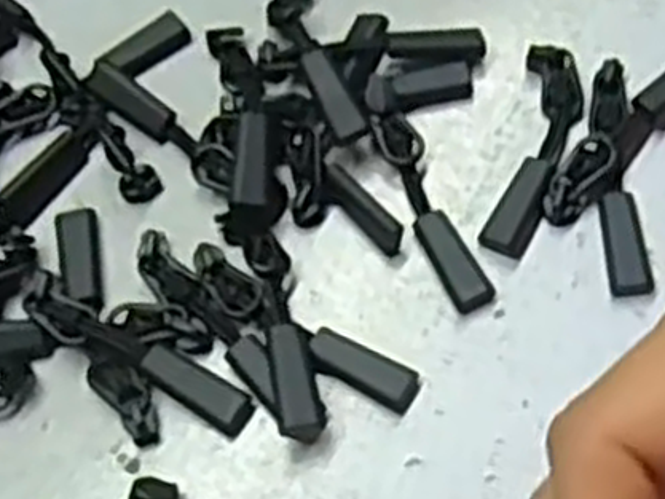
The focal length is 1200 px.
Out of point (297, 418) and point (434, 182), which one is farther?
point (434, 182)

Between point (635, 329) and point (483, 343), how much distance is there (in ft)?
0.11

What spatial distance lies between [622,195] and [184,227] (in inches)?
3.89

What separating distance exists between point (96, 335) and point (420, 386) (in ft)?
0.23

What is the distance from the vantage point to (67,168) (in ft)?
0.93

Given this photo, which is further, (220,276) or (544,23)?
(544,23)

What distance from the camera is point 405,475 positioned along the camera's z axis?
0.806 ft

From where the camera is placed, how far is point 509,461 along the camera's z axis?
245mm

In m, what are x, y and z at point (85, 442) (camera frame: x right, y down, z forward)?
(-0.051, 0.040, 0.255)

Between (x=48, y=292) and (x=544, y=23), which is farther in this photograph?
(x=544, y=23)

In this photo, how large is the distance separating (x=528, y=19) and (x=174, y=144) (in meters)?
0.09

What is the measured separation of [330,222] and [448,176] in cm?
2.9

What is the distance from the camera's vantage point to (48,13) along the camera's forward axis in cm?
31.1

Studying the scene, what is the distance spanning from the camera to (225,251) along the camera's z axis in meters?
0.27

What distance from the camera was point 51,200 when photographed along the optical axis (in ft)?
0.92

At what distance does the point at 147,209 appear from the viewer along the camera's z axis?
279mm

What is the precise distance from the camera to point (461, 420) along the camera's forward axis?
0.25 m

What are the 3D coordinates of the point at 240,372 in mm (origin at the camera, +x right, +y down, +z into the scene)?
(-19, 26, 256)

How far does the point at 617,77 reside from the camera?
0.28m

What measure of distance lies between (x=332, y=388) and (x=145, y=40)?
102 millimetres

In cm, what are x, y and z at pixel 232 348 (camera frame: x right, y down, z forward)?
(-2.1, 2.1, 25.8)
